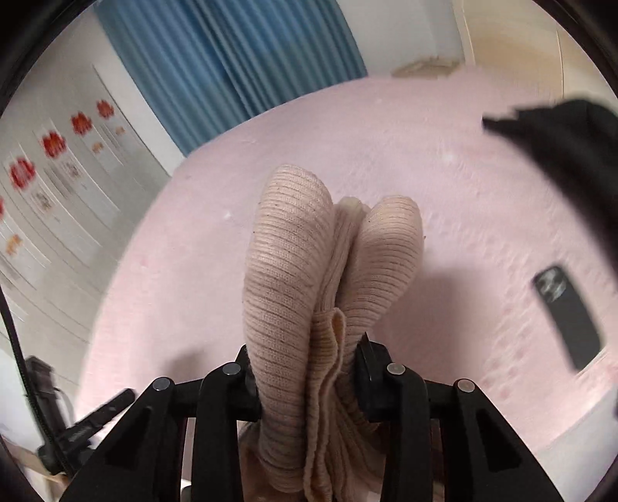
Looking at this photo, is the beige ribbed knit garment at (x=294, y=278) farther from the camera than point (x=221, y=293)? True or false?

false

Find the real distance, not the image one, between the beige ribbed knit garment at (x=294, y=278) and point (x=332, y=136).

around 67.4 cm

Distance of point (x=383, y=385) from the lens?

around 7.3 cm

